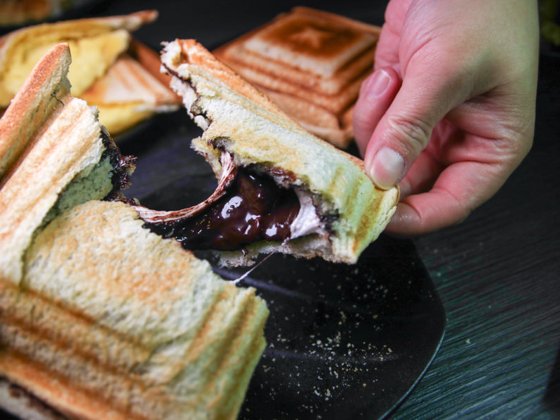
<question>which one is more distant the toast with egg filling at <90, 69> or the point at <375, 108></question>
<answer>toast with egg filling at <90, 69></answer>
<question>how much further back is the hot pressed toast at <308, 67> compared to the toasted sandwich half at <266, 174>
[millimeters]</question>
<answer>146</answer>
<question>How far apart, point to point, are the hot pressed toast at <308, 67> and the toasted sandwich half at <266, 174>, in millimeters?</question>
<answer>167</answer>
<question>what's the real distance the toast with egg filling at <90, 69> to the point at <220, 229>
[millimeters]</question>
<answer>184</answer>
